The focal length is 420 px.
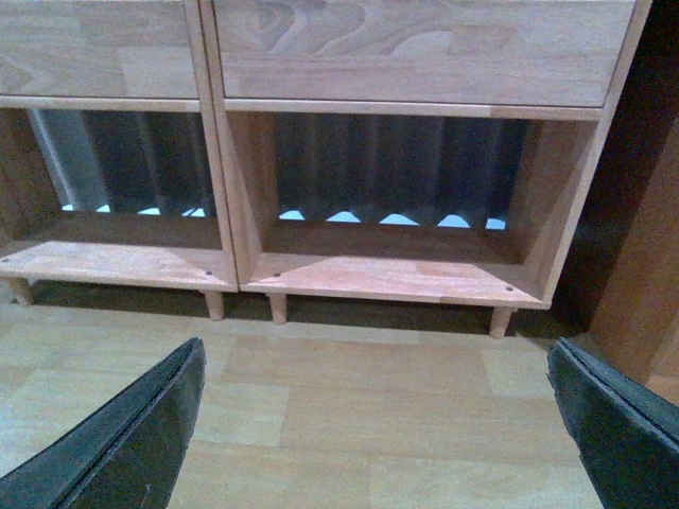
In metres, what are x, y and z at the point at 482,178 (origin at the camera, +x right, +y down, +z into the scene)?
(0.334, -0.190, 0.990)

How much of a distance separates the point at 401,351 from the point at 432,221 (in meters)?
0.36

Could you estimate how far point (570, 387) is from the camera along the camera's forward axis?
0.09 metres

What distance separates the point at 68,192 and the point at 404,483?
1.02 meters

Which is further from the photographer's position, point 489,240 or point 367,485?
point 489,240

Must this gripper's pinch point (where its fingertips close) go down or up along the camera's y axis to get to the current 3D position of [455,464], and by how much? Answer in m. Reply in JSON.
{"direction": "down", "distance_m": 0.299}

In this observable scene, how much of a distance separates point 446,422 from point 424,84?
54.6cm

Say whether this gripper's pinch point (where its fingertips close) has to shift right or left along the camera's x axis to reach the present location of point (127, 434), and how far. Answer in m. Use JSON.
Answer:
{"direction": "left", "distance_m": 0.043}

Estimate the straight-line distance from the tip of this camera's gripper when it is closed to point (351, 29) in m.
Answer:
0.57

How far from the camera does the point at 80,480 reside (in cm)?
6.0

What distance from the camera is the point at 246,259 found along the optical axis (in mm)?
853

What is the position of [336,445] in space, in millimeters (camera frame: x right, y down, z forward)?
(-5, 303, 683)

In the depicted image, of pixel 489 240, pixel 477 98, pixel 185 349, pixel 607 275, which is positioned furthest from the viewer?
pixel 489 240

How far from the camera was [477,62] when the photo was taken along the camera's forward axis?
57.4 centimetres

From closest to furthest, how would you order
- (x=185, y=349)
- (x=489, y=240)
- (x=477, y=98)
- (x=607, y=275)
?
1. (x=185, y=349)
2. (x=477, y=98)
3. (x=607, y=275)
4. (x=489, y=240)

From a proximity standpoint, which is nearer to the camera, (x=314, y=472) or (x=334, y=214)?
(x=314, y=472)

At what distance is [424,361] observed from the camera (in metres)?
0.83

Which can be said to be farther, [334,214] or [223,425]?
[334,214]

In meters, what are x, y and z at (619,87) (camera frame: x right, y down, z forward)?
(0.382, -0.236, 0.572)

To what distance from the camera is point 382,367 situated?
0.82 m

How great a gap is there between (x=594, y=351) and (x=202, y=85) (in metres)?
0.86

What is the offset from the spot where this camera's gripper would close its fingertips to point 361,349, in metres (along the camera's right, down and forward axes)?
(0.036, 0.161, 0.760)

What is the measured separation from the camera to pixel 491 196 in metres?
1.00

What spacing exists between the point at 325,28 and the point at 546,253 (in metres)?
0.55

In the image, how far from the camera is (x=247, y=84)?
0.62 meters

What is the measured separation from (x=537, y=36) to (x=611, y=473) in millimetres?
617

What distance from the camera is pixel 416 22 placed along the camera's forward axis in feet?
1.82
